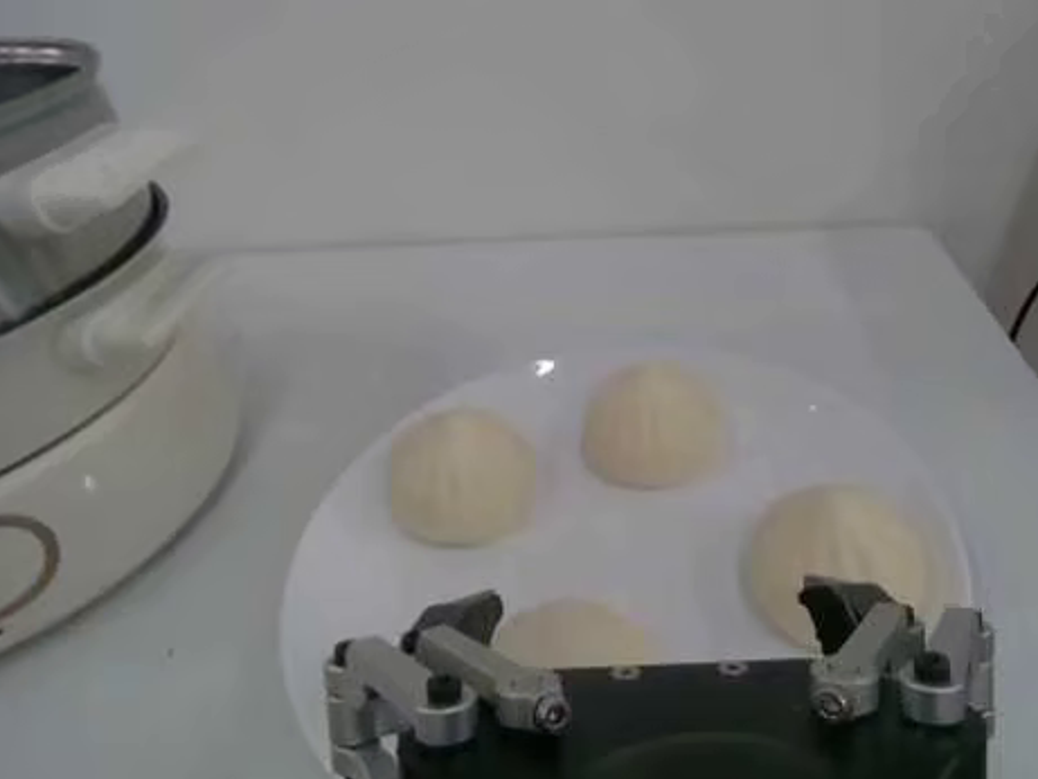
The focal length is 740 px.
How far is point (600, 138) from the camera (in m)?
0.637
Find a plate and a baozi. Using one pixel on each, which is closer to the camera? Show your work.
Plate: pixel (341, 563), depth ≈ 36.4 cm
Baozi: pixel (654, 422), depth ≈ 42.3 cm
Compare the depths: 36.4 < 42.3
Closer to the camera: plate
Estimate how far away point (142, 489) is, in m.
0.383
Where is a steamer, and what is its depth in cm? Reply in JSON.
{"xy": [23, 383], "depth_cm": 31.5}
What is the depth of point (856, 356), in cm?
51.7
